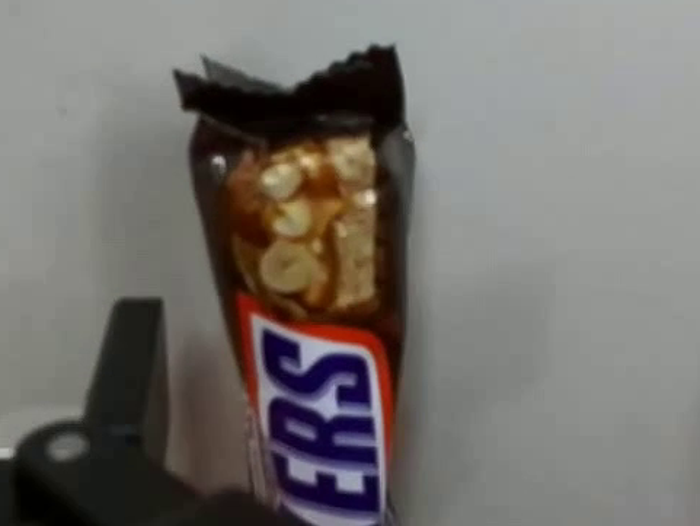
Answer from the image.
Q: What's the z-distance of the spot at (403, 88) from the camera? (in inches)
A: 6.2 inches
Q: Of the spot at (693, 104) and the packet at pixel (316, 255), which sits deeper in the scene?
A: the spot at (693, 104)
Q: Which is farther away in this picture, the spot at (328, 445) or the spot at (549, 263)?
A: the spot at (549, 263)
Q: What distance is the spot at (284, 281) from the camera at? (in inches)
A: 6.0 inches
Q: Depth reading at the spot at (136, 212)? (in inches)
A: 6.7 inches
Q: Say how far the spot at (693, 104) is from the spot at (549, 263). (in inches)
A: 1.4 inches
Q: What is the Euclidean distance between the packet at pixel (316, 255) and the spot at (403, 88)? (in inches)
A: 1.1 inches
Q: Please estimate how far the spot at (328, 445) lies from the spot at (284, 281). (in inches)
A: 1.0 inches
